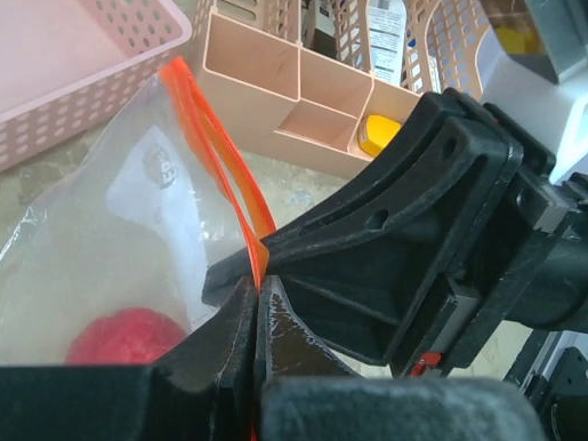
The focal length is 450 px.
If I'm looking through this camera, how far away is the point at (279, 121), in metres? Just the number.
0.388

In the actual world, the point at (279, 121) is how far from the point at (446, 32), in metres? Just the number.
0.330

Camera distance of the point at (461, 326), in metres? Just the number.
0.161

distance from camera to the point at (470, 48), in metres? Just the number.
0.539

